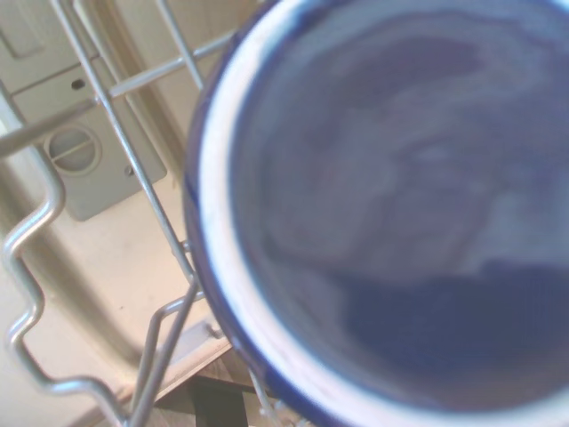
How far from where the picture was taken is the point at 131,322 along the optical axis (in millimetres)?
436

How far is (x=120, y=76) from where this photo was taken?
415 mm

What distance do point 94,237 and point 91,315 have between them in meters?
0.060

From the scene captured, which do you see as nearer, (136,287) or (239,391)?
(136,287)

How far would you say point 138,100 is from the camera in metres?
0.419

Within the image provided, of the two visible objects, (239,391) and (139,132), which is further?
(239,391)

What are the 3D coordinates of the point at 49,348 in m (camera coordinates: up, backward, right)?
(-0.100, -0.407, -0.184)

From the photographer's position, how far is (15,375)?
1.313 feet

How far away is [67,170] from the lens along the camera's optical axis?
39.8cm

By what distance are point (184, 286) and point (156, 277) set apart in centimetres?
2.4

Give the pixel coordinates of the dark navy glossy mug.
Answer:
(400, 213)

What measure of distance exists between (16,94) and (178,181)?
0.428 ft

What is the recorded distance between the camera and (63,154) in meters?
0.394

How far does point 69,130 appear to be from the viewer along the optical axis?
39.5 cm

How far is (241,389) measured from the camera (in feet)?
2.830

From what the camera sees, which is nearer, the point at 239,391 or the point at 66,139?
the point at 66,139

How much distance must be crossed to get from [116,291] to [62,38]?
194mm

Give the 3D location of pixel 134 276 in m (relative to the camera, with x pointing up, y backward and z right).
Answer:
(-0.048, -0.433, -0.127)
